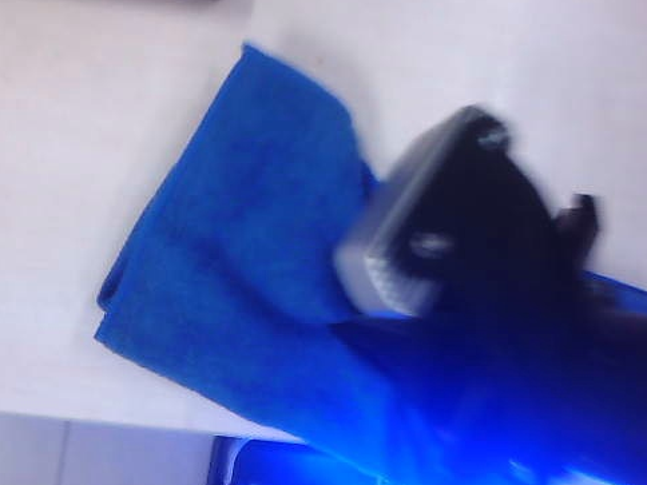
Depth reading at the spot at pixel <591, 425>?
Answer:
19.2 centimetres
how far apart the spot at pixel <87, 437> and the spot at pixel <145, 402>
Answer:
76.2 centimetres
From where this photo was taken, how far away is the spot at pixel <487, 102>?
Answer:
31.2 centimetres
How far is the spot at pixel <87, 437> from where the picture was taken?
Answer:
94.6 centimetres
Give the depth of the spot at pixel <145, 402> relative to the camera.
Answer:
28.0 centimetres
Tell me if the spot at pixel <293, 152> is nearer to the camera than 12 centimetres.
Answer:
No
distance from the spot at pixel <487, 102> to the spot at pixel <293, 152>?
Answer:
10.6 centimetres
